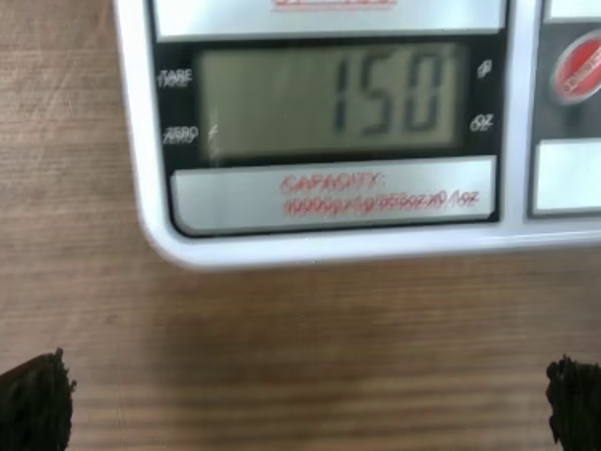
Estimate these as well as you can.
Input: how far away is the display seen at (330, 98) from the camera in this shot
(1) 9.9 cm
(2) 6.1 cm
Output: (1)
Input: At what distance from the camera does the spot at (0, 216) appear?
(1) 68.4 cm
(2) 11.8 cm
(3) 38.1 cm
(4) 21.2 cm
Output: (2)
Input: between the spot at (469, 336) and the spot at (462, 151) which is further from camera
(1) the spot at (469, 336)
(2) the spot at (462, 151)
Output: (1)
Input: Which is closer: the spot at (179, 413), the spot at (262, 226)?
(1) the spot at (262, 226)
(2) the spot at (179, 413)
Output: (1)
Input: Give me the range from the camera to the spot at (95, 330).
(1) 12.4 cm
(2) 7.0 cm
Output: (1)
Input: Estimate the camera's range to the spot at (59, 295).
(1) 2.8 cm
(2) 7.5 cm
(3) 12.2 cm
(4) 4.6 cm
Output: (3)
